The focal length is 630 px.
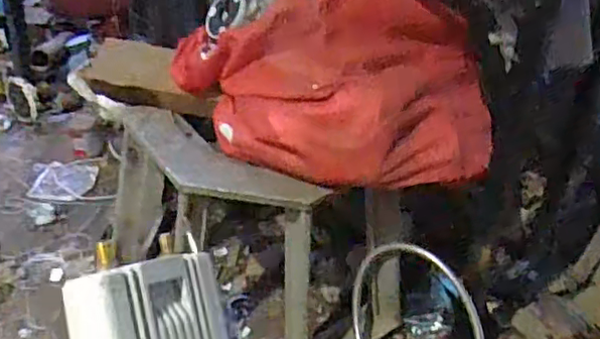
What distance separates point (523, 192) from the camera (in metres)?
1.145

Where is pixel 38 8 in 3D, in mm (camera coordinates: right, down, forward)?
(-588, -362, 1429)

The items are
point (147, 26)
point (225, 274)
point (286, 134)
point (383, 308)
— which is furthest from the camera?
point (147, 26)

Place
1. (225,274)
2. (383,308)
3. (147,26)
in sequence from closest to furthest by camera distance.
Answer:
(383,308) < (225,274) < (147,26)

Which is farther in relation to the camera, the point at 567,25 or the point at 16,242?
the point at 16,242

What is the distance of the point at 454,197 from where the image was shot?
3.516 ft

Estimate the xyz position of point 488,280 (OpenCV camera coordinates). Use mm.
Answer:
(322, 189, 1065)

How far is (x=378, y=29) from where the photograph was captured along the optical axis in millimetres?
824

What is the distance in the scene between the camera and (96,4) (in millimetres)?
1425

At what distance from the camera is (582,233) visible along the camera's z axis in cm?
114.8

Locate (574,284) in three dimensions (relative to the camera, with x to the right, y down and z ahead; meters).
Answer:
(0.488, 0.203, 1.109)

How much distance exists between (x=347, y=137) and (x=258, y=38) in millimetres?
179

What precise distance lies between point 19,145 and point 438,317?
0.944 m

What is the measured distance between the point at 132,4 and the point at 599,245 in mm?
1098

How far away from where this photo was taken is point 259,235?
1.223m

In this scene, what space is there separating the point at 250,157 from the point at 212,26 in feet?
0.664

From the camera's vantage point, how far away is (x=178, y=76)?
0.839 meters

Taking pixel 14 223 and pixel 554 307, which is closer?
pixel 554 307

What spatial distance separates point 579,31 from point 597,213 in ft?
1.534

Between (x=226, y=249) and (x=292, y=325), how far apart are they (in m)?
0.296

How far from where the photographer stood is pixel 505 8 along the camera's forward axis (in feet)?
2.776

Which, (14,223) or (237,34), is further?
(14,223)

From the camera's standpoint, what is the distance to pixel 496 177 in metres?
1.089
